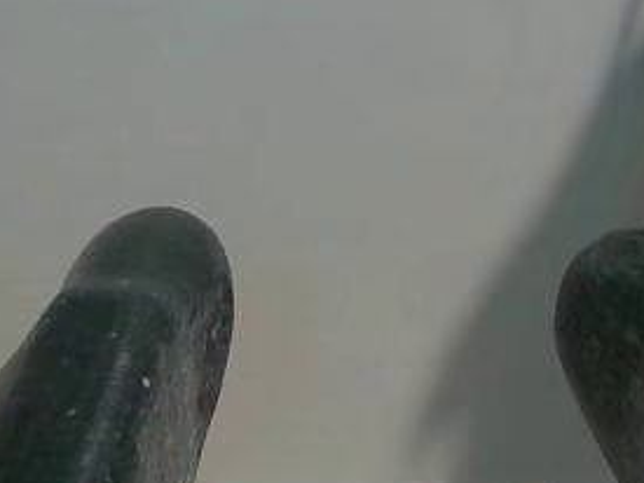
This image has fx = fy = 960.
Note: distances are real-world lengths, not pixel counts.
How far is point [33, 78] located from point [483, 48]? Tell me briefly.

The distance is about 76 mm.

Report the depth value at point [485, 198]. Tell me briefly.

About 182 mm from the camera.

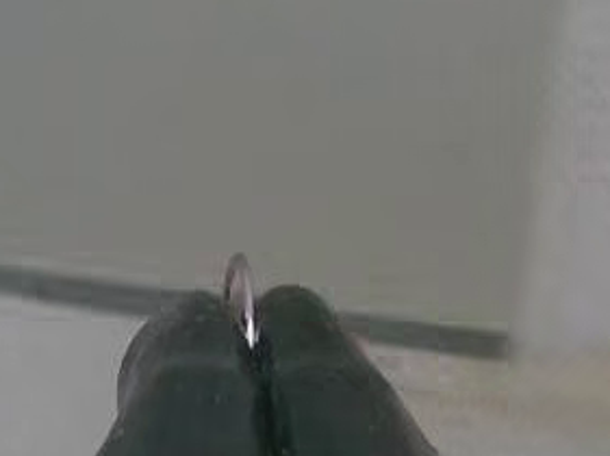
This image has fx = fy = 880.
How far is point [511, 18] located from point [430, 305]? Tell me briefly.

The distance is about 68 mm.

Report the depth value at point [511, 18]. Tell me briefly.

About 195 mm from the camera.

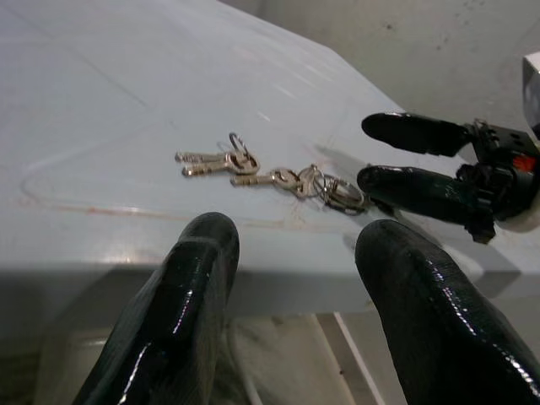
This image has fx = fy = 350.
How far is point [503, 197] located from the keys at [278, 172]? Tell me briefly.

The distance is about 139 mm.

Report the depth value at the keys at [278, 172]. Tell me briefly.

About 232 mm from the camera.

